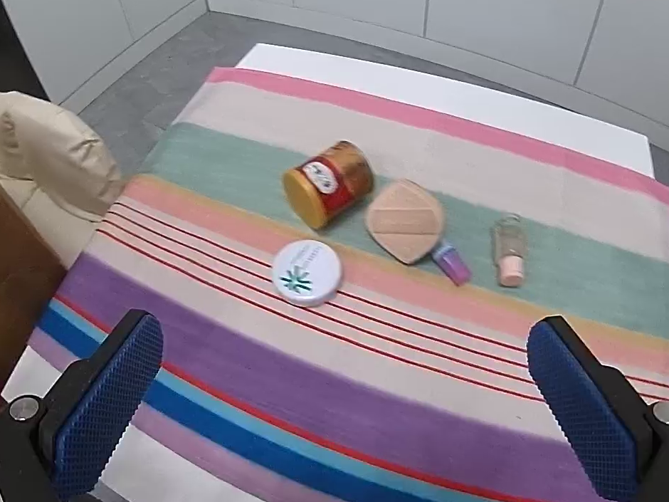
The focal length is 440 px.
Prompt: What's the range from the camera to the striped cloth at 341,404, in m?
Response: 0.295 meters

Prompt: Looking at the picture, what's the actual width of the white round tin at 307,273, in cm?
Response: 5.9 centimeters

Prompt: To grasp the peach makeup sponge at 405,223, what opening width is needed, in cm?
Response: 6.6 centimeters

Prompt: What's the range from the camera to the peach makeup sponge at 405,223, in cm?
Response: 35.3 centimeters

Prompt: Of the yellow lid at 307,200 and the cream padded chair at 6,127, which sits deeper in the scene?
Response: the cream padded chair

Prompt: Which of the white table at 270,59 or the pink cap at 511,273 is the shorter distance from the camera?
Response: the pink cap

